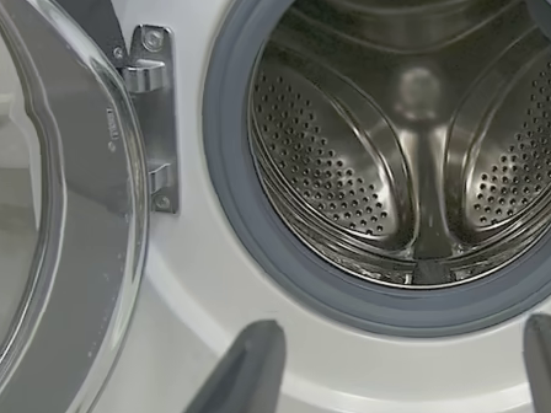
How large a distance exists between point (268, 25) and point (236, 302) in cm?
22.4

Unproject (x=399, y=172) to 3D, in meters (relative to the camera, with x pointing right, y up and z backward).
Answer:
(0.100, 0.027, -0.488)

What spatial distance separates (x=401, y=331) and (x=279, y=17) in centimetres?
26.7

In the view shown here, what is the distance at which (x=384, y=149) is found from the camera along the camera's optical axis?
0.489 metres

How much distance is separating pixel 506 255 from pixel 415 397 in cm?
15.2

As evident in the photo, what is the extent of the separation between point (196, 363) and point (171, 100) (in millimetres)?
215

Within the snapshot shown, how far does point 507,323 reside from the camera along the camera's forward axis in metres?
0.482

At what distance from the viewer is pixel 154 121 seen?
0.458m

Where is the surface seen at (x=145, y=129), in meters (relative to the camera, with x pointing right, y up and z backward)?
(-0.087, 0.053, -0.458)

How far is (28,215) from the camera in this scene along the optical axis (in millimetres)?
369

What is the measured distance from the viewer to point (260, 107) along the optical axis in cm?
47.3

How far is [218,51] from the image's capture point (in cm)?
44.5

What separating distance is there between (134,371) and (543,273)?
1.140 feet

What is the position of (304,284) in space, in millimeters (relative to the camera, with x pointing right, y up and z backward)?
(24, -65, -504)

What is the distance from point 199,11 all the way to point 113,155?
6.19 inches

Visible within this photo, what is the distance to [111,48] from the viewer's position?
405 mm

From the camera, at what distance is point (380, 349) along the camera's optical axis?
0.512m

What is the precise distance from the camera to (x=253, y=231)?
492 mm
